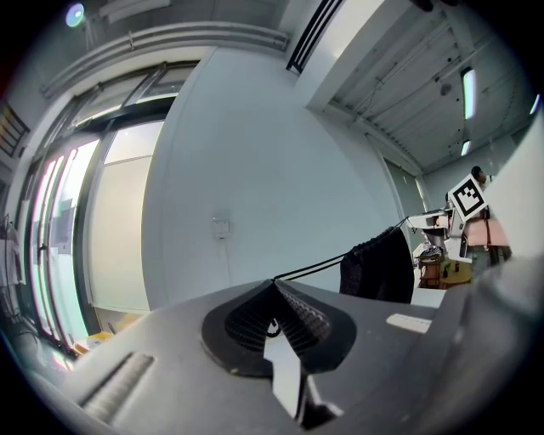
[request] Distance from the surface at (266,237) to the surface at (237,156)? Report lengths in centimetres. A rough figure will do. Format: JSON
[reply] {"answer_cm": 48}
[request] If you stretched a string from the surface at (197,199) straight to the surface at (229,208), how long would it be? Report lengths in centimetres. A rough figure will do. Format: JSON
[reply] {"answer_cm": 16}
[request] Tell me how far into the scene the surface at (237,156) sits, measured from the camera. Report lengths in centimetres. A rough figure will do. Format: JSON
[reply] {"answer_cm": 68}
